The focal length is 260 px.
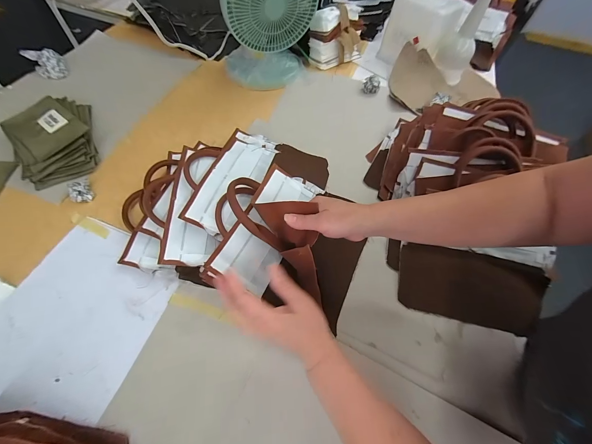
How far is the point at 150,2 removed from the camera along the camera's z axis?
0.716m

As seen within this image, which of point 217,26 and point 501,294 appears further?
point 217,26

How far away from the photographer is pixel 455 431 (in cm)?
34.7

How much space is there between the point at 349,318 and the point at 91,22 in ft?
5.410

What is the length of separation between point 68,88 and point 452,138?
95.9 cm

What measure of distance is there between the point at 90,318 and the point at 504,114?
2.553 ft

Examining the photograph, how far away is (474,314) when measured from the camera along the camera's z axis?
0.421 meters

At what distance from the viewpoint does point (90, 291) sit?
42.5 centimetres

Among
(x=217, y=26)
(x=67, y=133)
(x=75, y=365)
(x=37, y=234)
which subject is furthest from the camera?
(x=217, y=26)

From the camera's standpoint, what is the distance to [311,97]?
71.4 cm

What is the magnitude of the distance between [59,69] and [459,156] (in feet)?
3.244

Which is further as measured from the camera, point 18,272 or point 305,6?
point 305,6

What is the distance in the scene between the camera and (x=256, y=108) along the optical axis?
673 mm

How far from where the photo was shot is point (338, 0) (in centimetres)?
85.7

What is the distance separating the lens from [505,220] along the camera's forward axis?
0.302 metres

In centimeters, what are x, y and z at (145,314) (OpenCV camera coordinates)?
(-24.3, 15.0, 41.5)

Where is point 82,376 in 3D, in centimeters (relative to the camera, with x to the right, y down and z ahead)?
(-30.8, 22.3, 37.0)

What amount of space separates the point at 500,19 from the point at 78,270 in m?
1.281

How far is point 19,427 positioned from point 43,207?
0.373 m

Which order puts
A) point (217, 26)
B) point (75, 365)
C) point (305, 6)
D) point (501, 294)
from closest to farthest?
point (75, 365)
point (501, 294)
point (305, 6)
point (217, 26)

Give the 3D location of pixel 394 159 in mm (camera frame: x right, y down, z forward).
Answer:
(215, -137, 563)

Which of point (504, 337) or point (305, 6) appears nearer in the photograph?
point (504, 337)

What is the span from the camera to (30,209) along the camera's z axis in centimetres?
49.4
